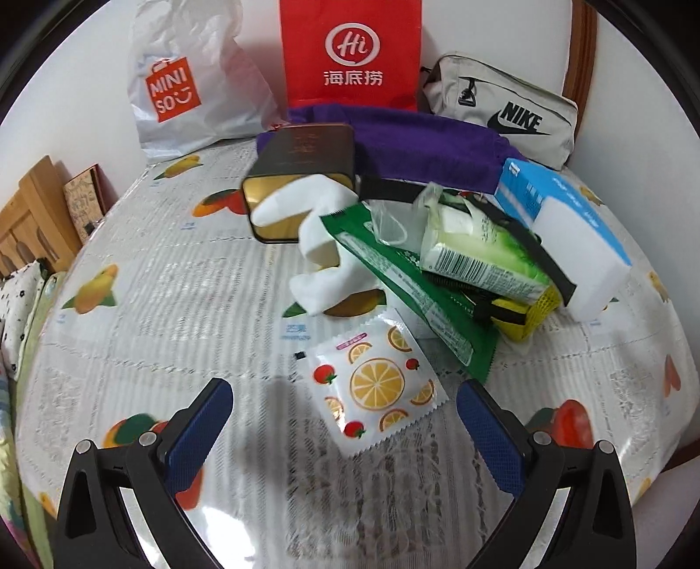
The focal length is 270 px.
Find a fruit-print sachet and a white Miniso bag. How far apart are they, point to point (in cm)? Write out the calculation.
Fruit-print sachet: pixel (372, 382), depth ≈ 13.9 cm
White Miniso bag: pixel (186, 103), depth ≈ 25.8 cm
Difference in the image plane ≈ 41.8 cm
Depth difference = 25.8 - 13.9 = 11.9 cm
Straight-line distance = √(difference in the image plane² + depth difference²) = √(41.8² + 11.9²) = 43.5 cm
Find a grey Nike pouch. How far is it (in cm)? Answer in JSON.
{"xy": [463, 87], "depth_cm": 33.6}
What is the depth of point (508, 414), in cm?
7.6
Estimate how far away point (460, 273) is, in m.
0.130
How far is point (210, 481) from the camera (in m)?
0.105
